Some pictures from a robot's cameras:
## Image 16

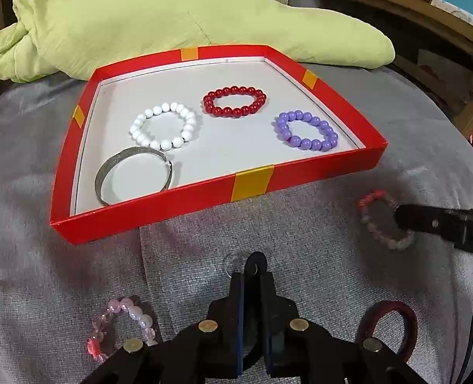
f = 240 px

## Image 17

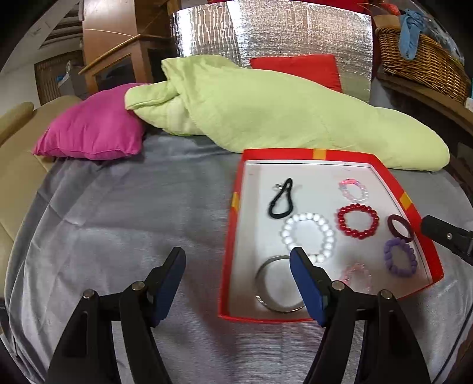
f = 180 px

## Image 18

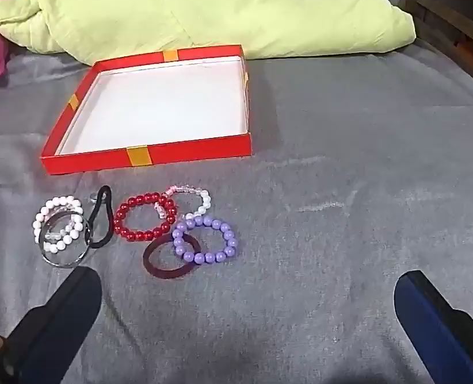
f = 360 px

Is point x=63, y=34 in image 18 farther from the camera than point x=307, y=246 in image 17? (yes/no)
yes
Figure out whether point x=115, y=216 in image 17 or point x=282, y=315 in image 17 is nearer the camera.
point x=282, y=315 in image 17
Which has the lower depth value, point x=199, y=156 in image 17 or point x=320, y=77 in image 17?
point x=199, y=156 in image 17
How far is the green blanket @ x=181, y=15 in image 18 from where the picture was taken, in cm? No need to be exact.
around 57 cm
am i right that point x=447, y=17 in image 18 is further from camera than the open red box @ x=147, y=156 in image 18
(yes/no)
yes
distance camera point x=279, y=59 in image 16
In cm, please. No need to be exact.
around 31 cm
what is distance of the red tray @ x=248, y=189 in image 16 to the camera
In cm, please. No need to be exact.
around 16 cm
